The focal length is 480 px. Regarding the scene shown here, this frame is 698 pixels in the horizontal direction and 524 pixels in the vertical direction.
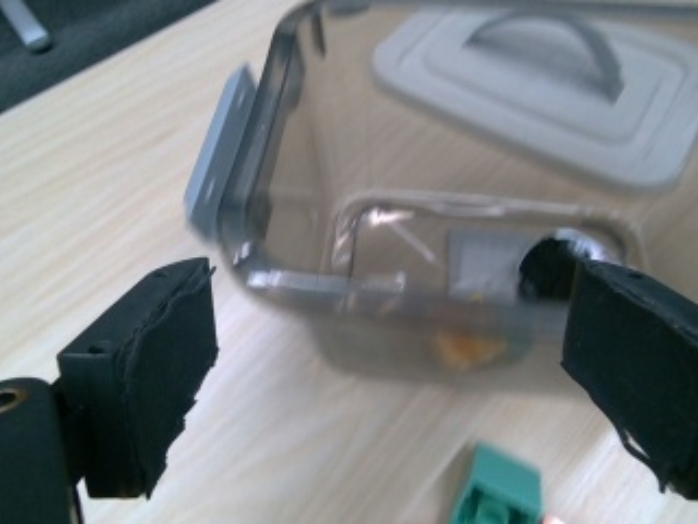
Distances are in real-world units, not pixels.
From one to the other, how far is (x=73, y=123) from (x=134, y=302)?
0.358m

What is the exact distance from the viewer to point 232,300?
0.937ft

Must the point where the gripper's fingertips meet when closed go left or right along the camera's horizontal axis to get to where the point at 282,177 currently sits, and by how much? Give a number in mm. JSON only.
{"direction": "left", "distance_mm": 38}

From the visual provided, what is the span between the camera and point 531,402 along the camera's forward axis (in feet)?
0.820

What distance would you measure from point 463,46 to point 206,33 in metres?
0.276

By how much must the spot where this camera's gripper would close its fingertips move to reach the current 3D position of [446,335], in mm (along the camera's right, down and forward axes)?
(18, 14, 26)

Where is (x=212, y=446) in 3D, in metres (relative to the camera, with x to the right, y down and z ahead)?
(-0.070, 0.095, 0.244)

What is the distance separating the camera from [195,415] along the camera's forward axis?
252mm

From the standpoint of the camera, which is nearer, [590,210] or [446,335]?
[446,335]

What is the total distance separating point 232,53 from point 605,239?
0.328 metres

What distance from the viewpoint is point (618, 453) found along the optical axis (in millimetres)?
236

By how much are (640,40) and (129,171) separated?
32.1cm

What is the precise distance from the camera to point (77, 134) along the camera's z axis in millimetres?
361

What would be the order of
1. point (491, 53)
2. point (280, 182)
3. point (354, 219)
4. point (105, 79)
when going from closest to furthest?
point (280, 182)
point (491, 53)
point (354, 219)
point (105, 79)

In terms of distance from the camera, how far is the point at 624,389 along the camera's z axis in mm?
81

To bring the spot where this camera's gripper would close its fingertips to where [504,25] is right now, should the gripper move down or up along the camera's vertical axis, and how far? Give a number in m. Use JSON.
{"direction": "up", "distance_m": 0.119}

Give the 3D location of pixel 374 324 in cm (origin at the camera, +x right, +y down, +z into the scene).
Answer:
(0.7, 1.8, 14.0)

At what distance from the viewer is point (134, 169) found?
34.1cm

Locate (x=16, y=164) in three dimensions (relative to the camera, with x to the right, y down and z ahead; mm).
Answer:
(-245, -71, 347)

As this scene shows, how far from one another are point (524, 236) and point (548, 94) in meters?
0.087

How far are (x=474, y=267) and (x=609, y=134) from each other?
0.128 m

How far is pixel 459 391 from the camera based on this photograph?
25.4cm

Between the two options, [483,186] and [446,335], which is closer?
[446,335]

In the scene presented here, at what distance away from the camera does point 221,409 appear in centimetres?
25.3

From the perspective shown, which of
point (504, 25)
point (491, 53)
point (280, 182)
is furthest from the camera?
point (491, 53)

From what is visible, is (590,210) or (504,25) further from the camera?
(590,210)

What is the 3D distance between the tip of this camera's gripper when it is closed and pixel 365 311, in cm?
2.8
